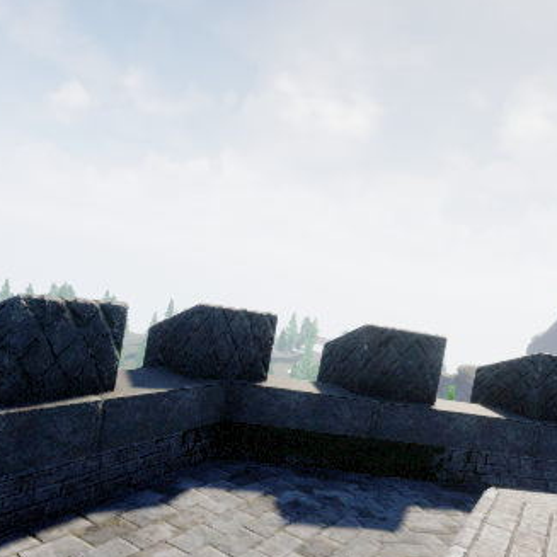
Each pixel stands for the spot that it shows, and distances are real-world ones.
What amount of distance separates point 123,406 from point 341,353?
4230mm

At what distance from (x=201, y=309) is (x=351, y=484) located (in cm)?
306

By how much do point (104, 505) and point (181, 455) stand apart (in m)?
1.43

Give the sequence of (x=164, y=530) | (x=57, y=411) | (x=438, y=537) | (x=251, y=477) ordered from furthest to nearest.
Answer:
1. (x=251, y=477)
2. (x=438, y=537)
3. (x=164, y=530)
4. (x=57, y=411)

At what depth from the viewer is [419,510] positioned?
6846 millimetres

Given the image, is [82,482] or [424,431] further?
[424,431]

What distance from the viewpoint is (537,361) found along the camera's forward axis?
907cm

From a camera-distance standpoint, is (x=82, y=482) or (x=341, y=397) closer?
(x=82, y=482)

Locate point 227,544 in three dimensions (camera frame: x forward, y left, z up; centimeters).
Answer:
(489, 49, -246)

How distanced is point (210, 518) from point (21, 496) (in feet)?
6.16

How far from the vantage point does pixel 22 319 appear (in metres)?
4.33

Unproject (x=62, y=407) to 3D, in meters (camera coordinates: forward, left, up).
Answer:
(4.59, 1.92, -1.17)

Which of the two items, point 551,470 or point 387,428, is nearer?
point 387,428

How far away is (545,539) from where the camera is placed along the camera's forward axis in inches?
152

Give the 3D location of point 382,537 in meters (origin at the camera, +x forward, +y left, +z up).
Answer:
(5.79, -1.06, -2.75)

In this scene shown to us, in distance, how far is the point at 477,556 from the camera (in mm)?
3347

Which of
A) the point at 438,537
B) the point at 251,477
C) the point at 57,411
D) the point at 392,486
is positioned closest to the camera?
the point at 57,411

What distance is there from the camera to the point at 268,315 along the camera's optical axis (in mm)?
7627

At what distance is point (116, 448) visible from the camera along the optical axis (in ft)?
17.5

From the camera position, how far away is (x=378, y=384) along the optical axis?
8.21 metres

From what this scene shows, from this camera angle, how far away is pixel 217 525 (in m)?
5.20

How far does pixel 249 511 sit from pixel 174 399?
1.46 m

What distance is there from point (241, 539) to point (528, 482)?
5551mm
